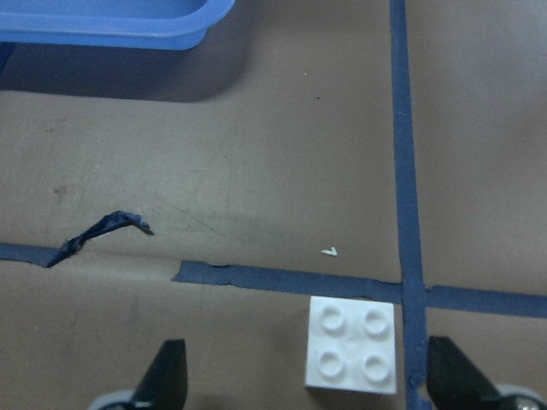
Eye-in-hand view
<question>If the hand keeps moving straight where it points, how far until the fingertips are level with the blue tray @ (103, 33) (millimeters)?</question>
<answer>Approximately 58mm.</answer>
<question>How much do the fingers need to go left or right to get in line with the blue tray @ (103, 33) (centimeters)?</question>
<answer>For the blue tray @ (103, 33): 10cm left.</answer>
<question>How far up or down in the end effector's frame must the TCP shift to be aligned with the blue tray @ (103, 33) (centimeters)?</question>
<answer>Shift 14cm up.</answer>
